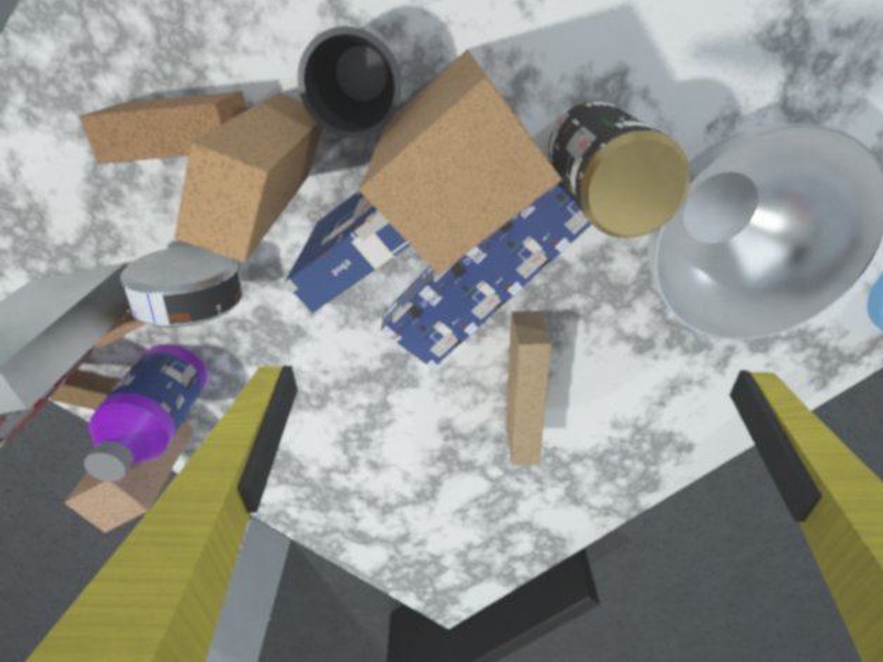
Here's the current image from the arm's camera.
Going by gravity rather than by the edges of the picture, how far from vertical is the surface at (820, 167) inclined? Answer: approximately 35 degrees
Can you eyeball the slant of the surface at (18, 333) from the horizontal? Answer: approximately 90 degrees
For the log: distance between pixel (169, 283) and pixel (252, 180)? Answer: approximately 0.176 m
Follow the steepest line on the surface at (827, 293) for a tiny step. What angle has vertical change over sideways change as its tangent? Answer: approximately 84 degrees
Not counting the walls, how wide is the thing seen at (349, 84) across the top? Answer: approximately 0.058 m
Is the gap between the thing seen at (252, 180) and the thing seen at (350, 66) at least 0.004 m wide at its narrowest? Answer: yes
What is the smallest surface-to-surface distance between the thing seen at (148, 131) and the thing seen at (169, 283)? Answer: approximately 0.081 m
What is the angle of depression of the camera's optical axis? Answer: approximately 59 degrees
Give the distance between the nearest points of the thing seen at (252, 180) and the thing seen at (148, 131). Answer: approximately 0.011 m
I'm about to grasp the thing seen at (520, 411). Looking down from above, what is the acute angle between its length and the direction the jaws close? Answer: approximately 89 degrees
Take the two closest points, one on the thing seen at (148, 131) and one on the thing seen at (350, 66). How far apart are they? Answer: approximately 0.057 m
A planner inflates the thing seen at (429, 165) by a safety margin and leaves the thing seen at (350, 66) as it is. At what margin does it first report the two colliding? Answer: approximately 0.004 m
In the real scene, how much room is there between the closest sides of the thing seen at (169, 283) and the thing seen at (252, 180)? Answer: approximately 0.078 m
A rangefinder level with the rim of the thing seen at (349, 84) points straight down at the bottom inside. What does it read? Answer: approximately 0.064 m
